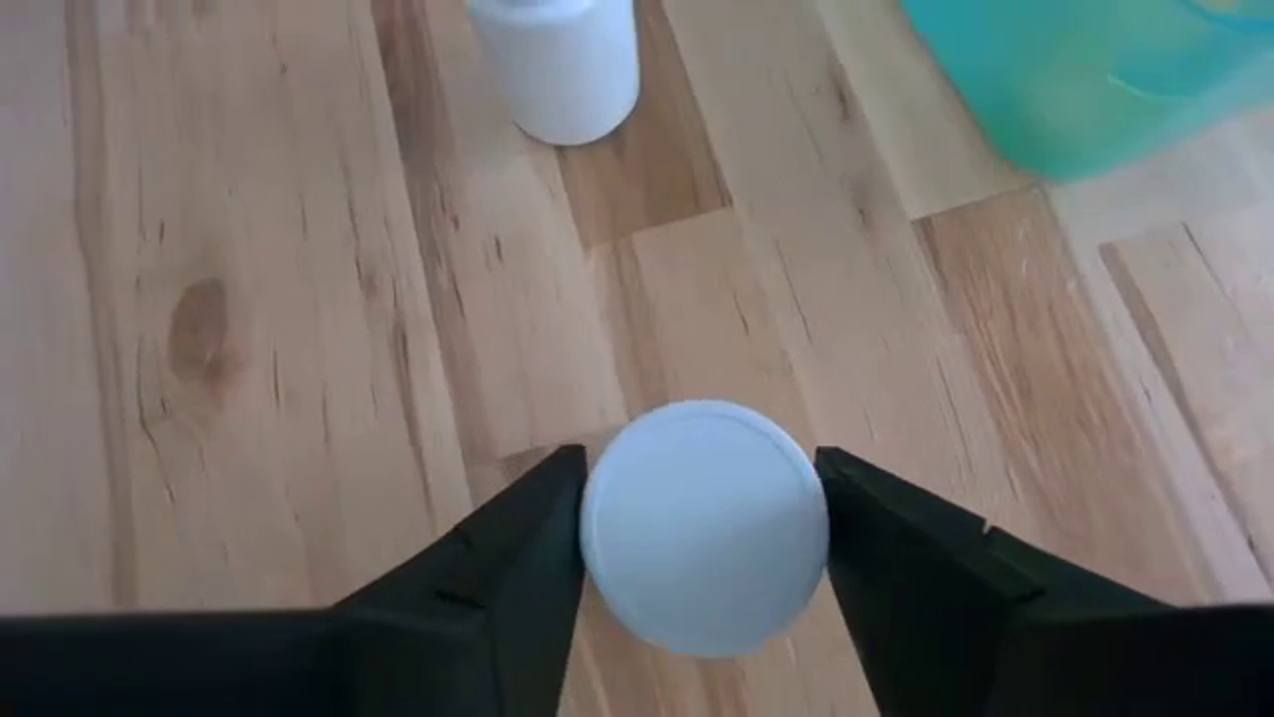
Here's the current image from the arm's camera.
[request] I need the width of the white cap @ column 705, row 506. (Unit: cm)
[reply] 3.5
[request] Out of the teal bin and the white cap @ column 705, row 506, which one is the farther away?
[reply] teal bin
